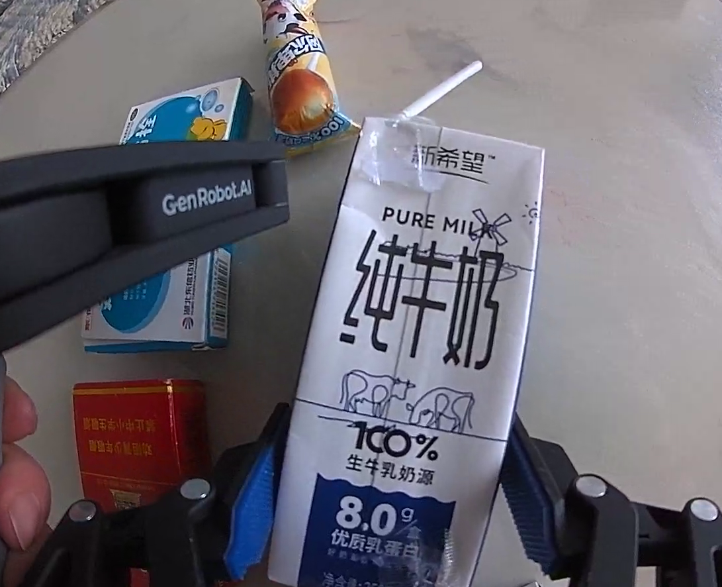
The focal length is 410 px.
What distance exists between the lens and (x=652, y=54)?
0.140m

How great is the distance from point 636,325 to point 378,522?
4.28 inches

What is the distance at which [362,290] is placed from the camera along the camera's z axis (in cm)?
9.6

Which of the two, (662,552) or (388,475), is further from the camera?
(388,475)

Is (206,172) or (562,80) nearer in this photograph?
(206,172)

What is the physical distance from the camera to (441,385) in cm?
8.8

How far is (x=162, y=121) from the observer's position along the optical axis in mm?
149

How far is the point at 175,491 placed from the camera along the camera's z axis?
69 mm

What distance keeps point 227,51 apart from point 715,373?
269mm

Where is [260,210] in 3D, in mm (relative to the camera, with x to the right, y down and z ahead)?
(-22, -18, 85)

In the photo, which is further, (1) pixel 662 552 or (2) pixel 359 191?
(2) pixel 359 191

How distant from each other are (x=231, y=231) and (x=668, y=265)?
14.7 centimetres

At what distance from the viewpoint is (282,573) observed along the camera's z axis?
0.266ft

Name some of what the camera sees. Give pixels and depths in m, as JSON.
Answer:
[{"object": "white milk carton", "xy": [421, 333], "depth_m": 0.092}]

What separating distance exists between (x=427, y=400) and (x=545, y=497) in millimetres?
34

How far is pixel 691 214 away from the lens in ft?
0.401

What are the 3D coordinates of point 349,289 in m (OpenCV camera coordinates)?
(-0.003, -0.001, 0.096)

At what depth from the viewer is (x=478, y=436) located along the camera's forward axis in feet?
0.277
